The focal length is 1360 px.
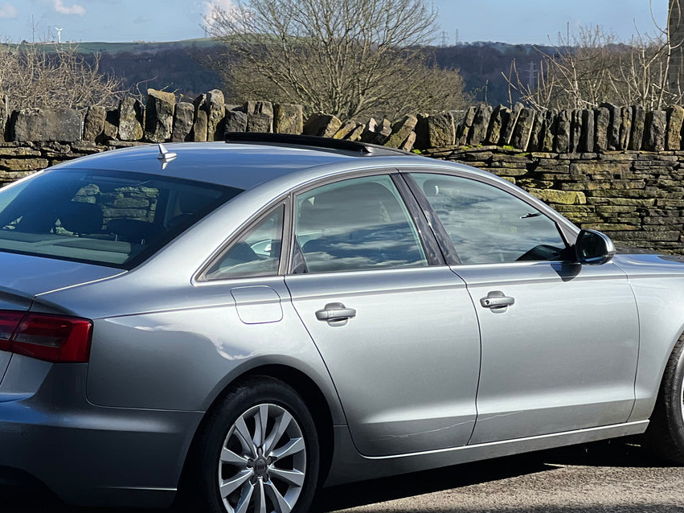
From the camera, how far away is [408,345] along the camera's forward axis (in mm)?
5582

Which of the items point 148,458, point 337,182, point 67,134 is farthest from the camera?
point 67,134

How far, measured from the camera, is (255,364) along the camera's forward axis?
5.03m

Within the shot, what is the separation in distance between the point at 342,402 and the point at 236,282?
2.13ft

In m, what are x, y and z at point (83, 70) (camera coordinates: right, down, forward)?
(-9.22, -6.65, 48.26)

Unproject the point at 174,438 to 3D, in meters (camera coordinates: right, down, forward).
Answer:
(-0.59, 0.65, 4.83)

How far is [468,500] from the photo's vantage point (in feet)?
20.3

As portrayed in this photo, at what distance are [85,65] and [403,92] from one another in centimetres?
1351

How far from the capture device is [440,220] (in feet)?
19.8

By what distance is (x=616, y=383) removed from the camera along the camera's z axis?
6.50 m

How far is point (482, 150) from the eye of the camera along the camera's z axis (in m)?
10.5

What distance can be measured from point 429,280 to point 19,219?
5.65ft

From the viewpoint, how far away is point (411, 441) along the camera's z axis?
566 cm

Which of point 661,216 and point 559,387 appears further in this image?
point 661,216

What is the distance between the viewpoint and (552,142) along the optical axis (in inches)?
419

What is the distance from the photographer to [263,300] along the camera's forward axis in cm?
517

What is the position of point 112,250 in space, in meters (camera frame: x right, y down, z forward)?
(-0.87, -0.02, 5.10)

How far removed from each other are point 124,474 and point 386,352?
1259 mm

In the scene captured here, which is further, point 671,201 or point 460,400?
point 671,201

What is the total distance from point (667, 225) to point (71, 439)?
713 cm

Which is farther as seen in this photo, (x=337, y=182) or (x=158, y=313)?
(x=337, y=182)

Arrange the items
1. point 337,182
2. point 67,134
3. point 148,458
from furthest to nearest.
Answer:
point 67,134, point 337,182, point 148,458

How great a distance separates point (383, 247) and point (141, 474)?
5.08ft
